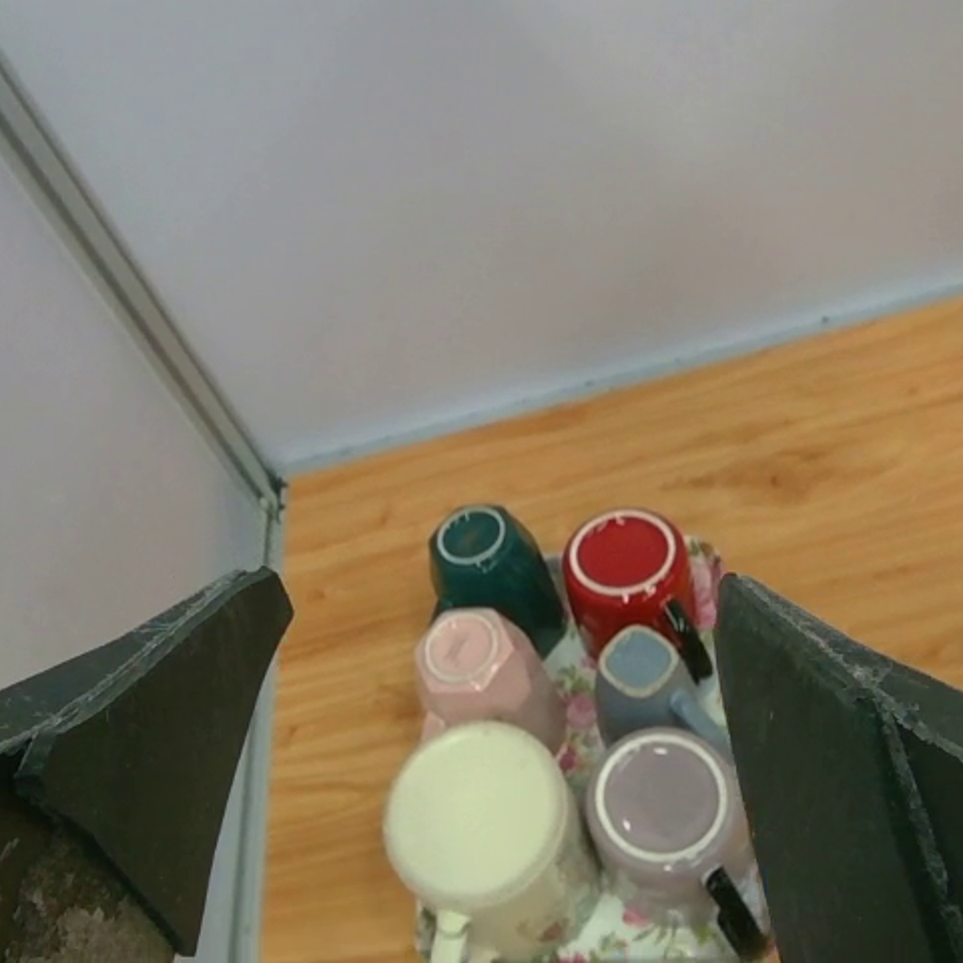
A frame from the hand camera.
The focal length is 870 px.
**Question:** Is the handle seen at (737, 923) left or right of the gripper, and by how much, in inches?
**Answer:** 4.9 inches to the right

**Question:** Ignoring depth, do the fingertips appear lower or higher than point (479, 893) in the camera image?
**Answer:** higher

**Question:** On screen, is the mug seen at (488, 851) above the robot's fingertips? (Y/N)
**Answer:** N

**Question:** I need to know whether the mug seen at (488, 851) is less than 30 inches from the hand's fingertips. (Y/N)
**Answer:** Y

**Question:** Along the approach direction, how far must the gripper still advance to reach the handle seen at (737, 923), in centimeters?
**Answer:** 2.4 centimeters

